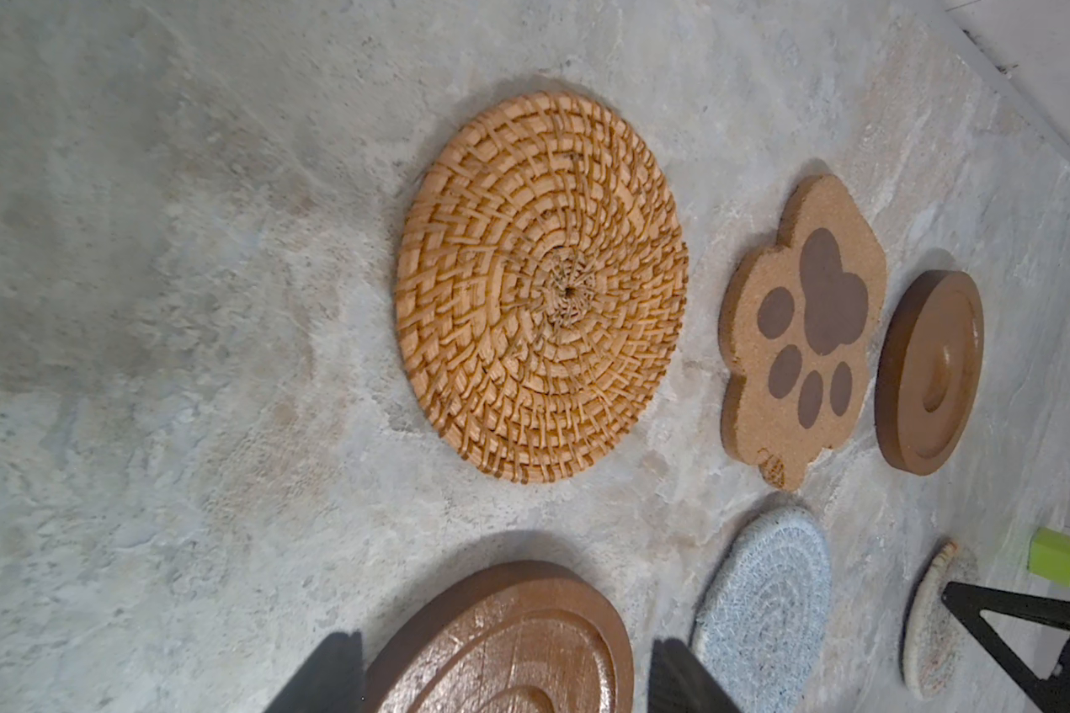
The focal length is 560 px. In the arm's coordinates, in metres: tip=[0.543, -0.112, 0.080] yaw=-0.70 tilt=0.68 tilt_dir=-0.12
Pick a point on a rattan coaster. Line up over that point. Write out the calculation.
Rattan coaster: at (544, 249)
Spot straight below the gripper: (359, 517)
Gap right in the image ≈ 0.053 m
Gap up in the image ≈ 0.066 m
Image right, in the arm's axes = (cos(yaw), sin(yaw)) = (cos(-0.70), sin(-0.70)) = (0.765, -0.644)
Image up, in the arm's axes = (-sin(yaw), cos(yaw)) = (0.644, 0.765)
Move = gap right × image right + gap up × image up = 0.053 × (0.765, -0.644) + 0.066 × (0.644, 0.765) = (0.083, 0.016) m
Goal = tip + move = (0.543, -0.112) + (0.083, 0.016) = (0.626, -0.096) m
Distance to move = √(0.083² + 0.016²) = 0.085 m
Lined up to begin with (within 0.02 m)? 0.085 ≥ 0.02, so no
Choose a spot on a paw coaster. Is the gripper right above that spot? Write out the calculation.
Paw coaster: at (801, 309)
Spot straight below the gripper: (359, 517)
Gap right in the image ≈ 0.190 m
Gap up in the image ≈ 0.045 m
Image right, in the arm's axes = (cos(yaw), sin(yaw)) = (cos(-0.70), sin(-0.70)) = (0.765, -0.644)
Image up, in the arm's axes = (-sin(yaw), cos(yaw)) = (0.644, 0.765)
Move = gap right × image right + gap up × image up = 0.190 × (0.765, -0.644) + 0.045 × (0.644, 0.765) = (0.174, -0.088) m
Goal = tip + move = (0.543, -0.112) + (0.174, -0.088) = (0.717, -0.200) m
Distance to move = √(0.174² + (-0.088)²) = 0.195 m
Lined up (within 0.02 m)? 0.195 ≥ 0.02, so no
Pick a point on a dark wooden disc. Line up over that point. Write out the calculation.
Dark wooden disc: at (931, 361)
Spot straight below the gripper: (359, 517)
Gap right in the image ≈ 0.326 m
Gap up in the image ≈ 0.013 m
Image right, in the arm's axes = (cos(yaw), sin(yaw)) = (cos(-0.70), sin(-0.70)) = (0.765, -0.644)
Image up, in the arm's axes = (-sin(yaw), cos(yaw)) = (0.644, 0.765)
Move = gap right × image right + gap up × image up = 0.326 × (0.765, -0.644) + 0.013 × (0.644, 0.765) = (0.258, -0.200) m
Goal = tip + move = (0.543, -0.112) + (0.258, -0.200) = (0.801, -0.312) m
Distance to move = √(0.258² + (-0.200)²) = 0.326 m
Lined up to begin with (within 0.02 m)? 0.326 ≥ 0.02, so no
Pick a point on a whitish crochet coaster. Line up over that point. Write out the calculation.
Whitish crochet coaster: at (768, 600)
Spot straight below the gripper: (359, 517)
Gap right in the image ≈ 0.188 m
Gap up in the image ≈ -0.080 m
Image right, in the arm's axes = (cos(yaw), sin(yaw)) = (cos(-0.70), sin(-0.70)) = (0.765, -0.644)
Image up, in the arm's axes = (-sin(yaw), cos(yaw)) = (0.644, 0.765)
Move = gap right × image right + gap up × image up = 0.188 × (0.765, -0.644) + (-0.080) × (0.644, 0.765) = (0.092, -0.182) m
Goal = tip + move = (0.543, -0.112) + (0.092, -0.182) = (0.635, -0.294) m
Distance to move = √(0.092² + (-0.182)²) = 0.204 m
Lined up to begin with (within 0.02 m)? 0.204 ≥ 0.02, so no
